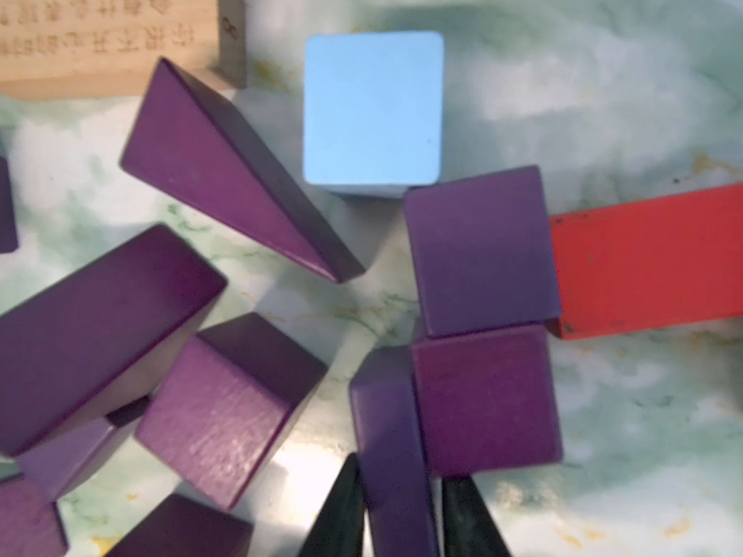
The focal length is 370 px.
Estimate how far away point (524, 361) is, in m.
0.079
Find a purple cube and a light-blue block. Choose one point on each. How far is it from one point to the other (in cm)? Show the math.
Purple cube: at (243, 379), depth ≈ 8.5 cm
Light-blue block: at (374, 75), depth ≈ 8.0 cm
Gap across the image ≈ 7.1 cm
Depth gap = 8.5 − 8.0 = 0.5 cm
Straight-line distance = √(gap across the image² + depth gap²) = √(7.1² + 0.5²) = 7.1 cm
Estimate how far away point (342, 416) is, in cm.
11.4
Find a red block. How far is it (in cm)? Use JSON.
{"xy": [714, 253], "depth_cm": 9.1}
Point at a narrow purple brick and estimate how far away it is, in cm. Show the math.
Position in the image: (385, 413)
Edge pixels: (362, 481), (426, 471)
Span in the image = √((426 − 362)² + (481 − 471)²) = 65 px
Actual span ≈ 1.4 cm
Depth = focal length × actual span / span in the image = 370 × 1.4 / 65 = 8.0 cm
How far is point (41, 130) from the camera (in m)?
0.117
